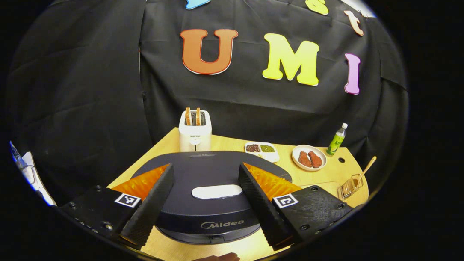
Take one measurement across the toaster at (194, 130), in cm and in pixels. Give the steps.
Physical size ~ 11.0 cm
Edges: (179, 131), (211, 130)
Size in pixels = sqrt((211 - 179)**2 + (131 - 130)**2) = 32 px
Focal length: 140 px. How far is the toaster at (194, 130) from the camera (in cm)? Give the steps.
Depth = focal length * physical size / size in pixels = 140 * 11.0 / 32 = 48.1 cm
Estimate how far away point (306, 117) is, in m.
0.652
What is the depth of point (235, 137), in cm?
79.7
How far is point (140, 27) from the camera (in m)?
0.573
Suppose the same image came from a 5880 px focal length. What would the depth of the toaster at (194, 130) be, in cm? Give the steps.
Depth = focal length * physical size / size in pixels = 5880 * 11.0 / 32 = 2021.2 cm
